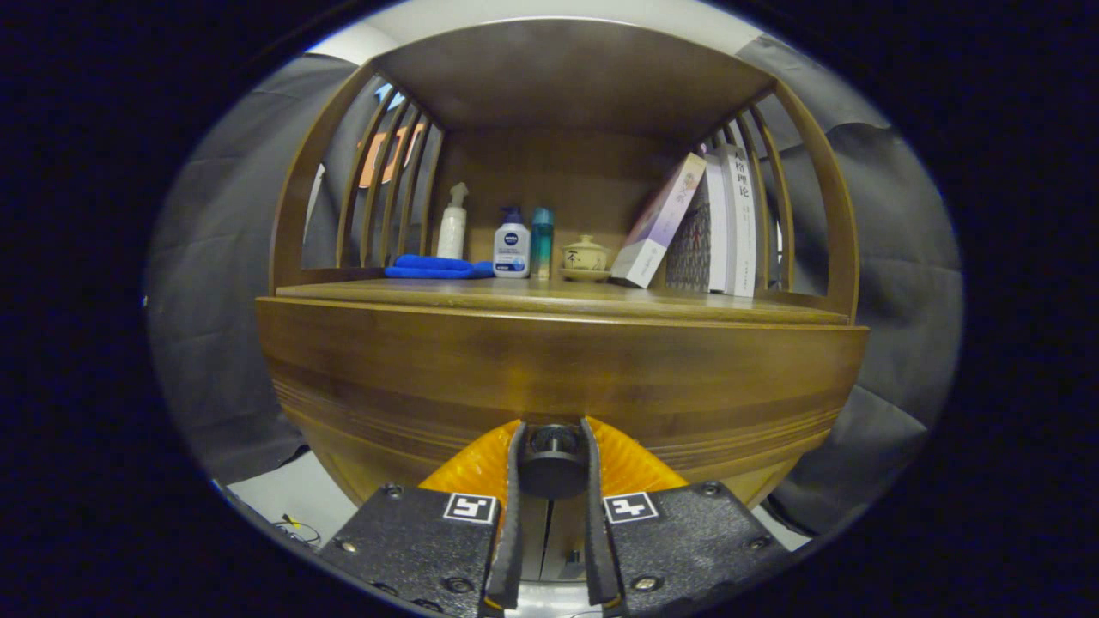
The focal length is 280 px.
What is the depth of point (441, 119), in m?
0.37
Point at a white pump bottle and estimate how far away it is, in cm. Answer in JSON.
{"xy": [512, 245], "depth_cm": 44.1}
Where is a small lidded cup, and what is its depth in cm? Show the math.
Position in the image: (585, 254)
Edges: (562, 257), (608, 257)
Span in pixels = 608 − 562 = 46 px
Physical span ≈ 7.0 cm
Distance from the camera = focal length × physical span ÷ span in pixels = 280 × 7.0 ÷ 46 = 42.6 cm
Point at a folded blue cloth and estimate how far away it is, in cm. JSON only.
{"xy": [434, 268], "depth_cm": 34.9}
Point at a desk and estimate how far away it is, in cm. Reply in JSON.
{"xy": [558, 299], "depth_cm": 14.2}
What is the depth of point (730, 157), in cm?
28.3
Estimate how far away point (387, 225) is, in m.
0.33
